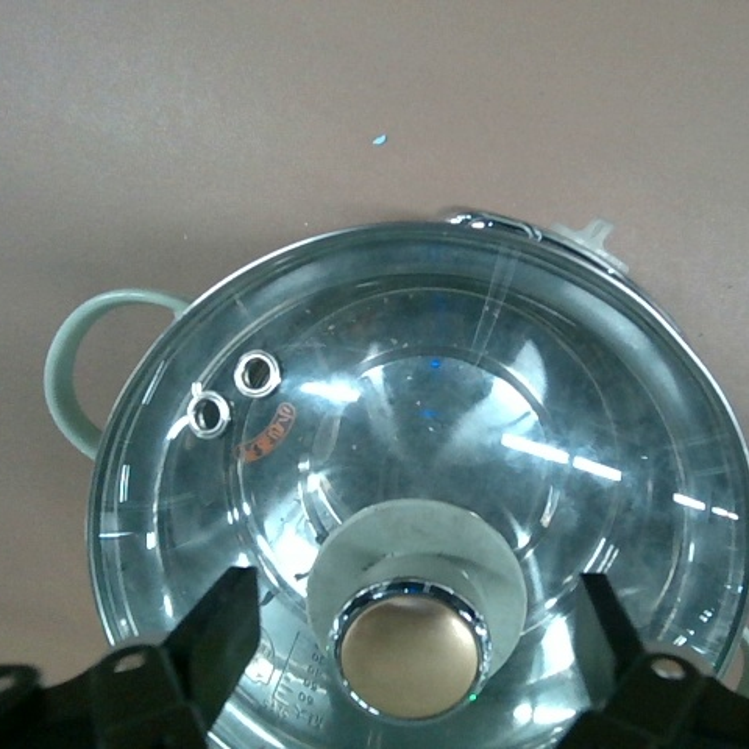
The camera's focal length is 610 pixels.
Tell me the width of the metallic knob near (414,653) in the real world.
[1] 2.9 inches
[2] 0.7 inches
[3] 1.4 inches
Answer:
3
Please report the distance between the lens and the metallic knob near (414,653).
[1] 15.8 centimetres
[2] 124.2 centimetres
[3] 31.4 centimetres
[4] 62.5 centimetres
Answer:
1
